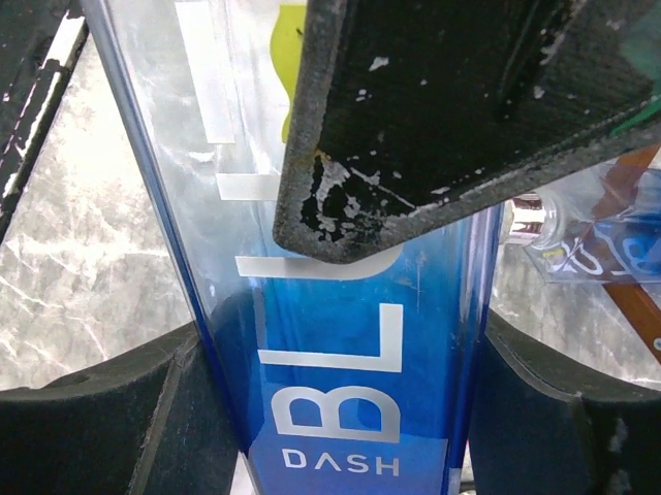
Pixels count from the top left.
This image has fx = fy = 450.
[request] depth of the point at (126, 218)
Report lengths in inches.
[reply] 11.1 in
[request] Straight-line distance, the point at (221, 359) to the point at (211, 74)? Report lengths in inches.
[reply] 2.3 in
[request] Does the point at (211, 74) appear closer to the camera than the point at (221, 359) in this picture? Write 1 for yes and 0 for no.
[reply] 1
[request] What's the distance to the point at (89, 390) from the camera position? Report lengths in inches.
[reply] 2.7 in
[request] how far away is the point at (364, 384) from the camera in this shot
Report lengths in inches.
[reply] 3.7 in
